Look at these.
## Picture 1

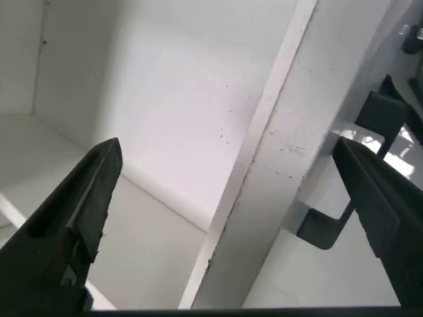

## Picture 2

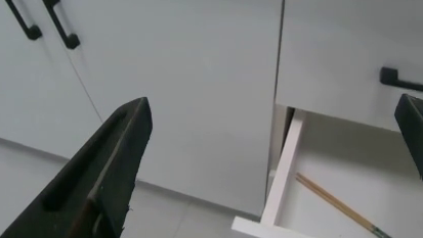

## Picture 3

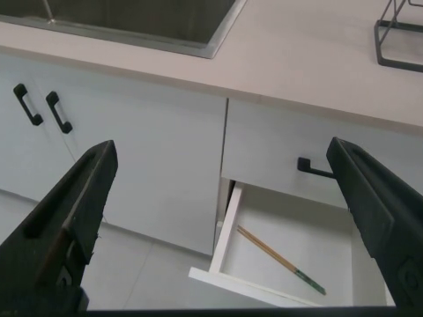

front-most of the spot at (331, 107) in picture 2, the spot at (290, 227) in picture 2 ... spot at (331, 107) in picture 2
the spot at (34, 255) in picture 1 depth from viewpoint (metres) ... 0.07
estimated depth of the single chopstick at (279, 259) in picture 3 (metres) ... 0.68
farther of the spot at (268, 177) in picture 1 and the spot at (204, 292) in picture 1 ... spot at (204, 292) in picture 1
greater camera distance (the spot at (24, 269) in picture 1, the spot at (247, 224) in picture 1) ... spot at (247, 224) in picture 1
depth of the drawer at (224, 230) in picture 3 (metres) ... 0.57
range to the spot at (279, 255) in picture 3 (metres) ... 0.69
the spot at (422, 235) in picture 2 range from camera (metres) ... 0.54
